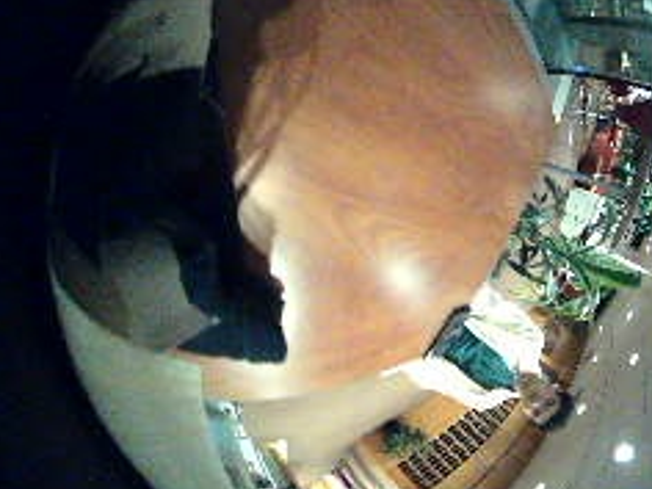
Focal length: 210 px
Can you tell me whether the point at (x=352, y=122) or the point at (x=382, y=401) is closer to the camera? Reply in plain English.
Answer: Comparing the point at (x=352, y=122) and the point at (x=382, y=401), the smaller distance from the camera belongs to the point at (x=352, y=122).
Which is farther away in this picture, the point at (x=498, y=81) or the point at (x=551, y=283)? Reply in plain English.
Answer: Checking the point at (x=498, y=81) against the point at (x=551, y=283), the farther from the camera turns out to be the point at (x=551, y=283).
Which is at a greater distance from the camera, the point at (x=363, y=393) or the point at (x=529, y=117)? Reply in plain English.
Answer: Ranking the point at (x=363, y=393) and the point at (x=529, y=117) by depth, the farther comes out as the point at (x=363, y=393).
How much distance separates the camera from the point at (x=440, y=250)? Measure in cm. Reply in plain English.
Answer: Seen from the camera, the point at (x=440, y=250) lies at a depth of 24.6 cm.
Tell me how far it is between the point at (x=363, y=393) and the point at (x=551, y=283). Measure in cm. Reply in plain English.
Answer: The distance separating the point at (x=363, y=393) and the point at (x=551, y=283) is roughly 246.1 cm.
